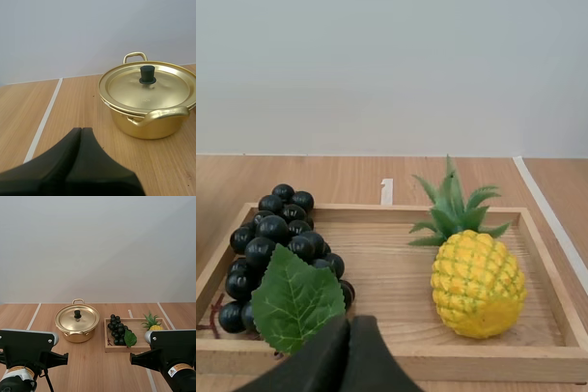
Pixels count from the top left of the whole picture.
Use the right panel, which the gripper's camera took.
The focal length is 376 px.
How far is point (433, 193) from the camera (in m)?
0.295
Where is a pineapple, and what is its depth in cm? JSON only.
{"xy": [477, 284], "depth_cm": 21.2}
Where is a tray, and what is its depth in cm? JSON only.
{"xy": [461, 364], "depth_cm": 22.1}
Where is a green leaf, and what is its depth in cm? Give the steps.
Pixel: (297, 297)
Edge pixels: (273, 348), (316, 267)
Size in the image = √((316 − 273)² + (348 − 267)²) = 92 px
Physical size ≈ 5.1 cm
Depth = focal length × physical size ÷ size in the image = 376 × 5.1 ÷ 92 = 20.8 cm
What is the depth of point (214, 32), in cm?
39.5
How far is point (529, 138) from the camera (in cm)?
46.5
